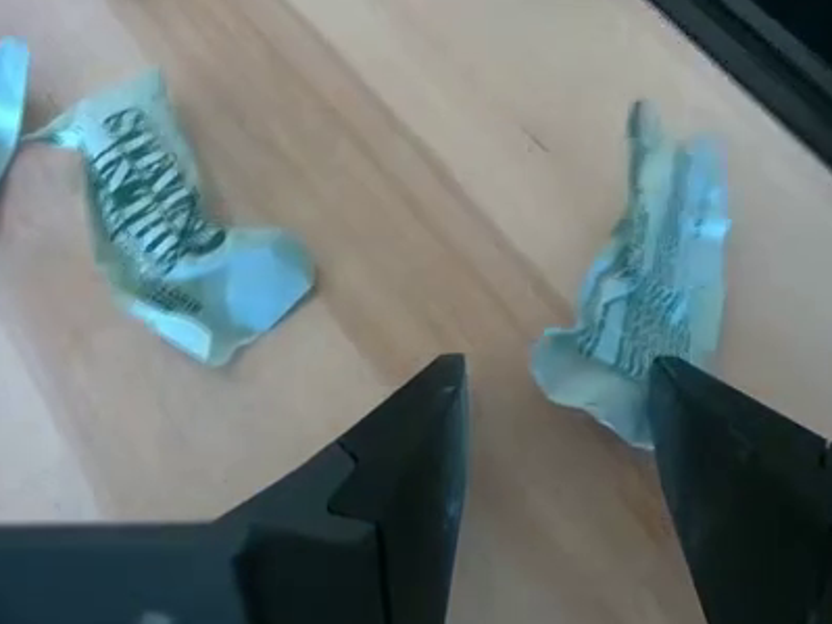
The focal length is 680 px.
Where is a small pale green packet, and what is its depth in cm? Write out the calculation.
Location: (209, 280)
Endpoints: (72, 109), (260, 332)
Size in pixels = sqrt((260 - 72)**2 + (332 - 109)**2) = 292 px
True size ~ 5.0 cm
Distance from the camera = focal length * true size / size in pixels = 680 * 5.0 / 292 = 11.6 cm
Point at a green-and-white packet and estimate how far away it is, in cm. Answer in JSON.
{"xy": [653, 289], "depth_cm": 11.5}
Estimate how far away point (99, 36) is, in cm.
13.5
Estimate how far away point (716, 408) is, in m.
0.084
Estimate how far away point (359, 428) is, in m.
0.078
